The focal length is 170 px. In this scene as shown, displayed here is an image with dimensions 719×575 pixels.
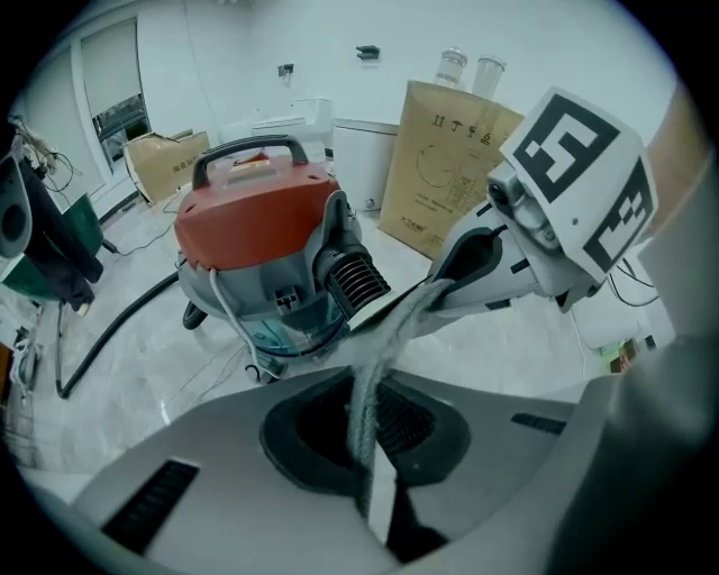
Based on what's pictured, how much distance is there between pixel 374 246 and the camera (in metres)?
0.77

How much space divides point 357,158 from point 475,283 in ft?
2.73

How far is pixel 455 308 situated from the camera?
130 millimetres

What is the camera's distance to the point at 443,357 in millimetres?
503

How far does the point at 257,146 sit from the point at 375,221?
31.04 inches

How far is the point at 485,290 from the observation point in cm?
10.7

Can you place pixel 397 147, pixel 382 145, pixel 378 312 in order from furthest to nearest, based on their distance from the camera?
pixel 382 145, pixel 397 147, pixel 378 312

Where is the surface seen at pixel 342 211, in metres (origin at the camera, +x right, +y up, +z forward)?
(-0.014, 0.067, 0.149)

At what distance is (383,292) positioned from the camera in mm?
138

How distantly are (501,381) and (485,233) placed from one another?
26.32 inches

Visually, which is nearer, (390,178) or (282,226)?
(282,226)

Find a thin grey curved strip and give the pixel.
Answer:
(380, 361)

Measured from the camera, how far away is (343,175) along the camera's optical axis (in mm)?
808

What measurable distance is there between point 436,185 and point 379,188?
0.38m

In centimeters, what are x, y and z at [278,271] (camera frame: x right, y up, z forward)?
(-8.3, 1.4, 17.0)

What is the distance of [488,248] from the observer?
0.13 m

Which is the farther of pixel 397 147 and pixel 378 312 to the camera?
pixel 397 147

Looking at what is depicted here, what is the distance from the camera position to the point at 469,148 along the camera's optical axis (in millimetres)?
382
